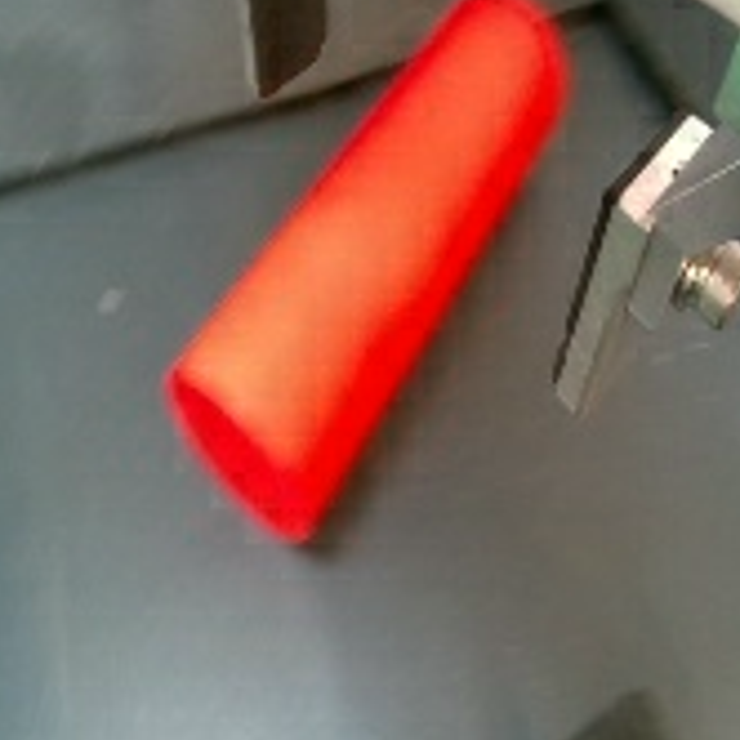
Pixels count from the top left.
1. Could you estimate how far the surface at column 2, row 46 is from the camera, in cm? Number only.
25.5
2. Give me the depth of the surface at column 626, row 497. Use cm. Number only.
20.9
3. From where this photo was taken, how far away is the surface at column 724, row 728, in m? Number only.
0.180
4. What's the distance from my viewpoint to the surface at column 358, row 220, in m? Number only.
0.198
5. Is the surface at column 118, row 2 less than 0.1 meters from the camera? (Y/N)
N
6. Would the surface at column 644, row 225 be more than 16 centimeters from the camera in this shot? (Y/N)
N
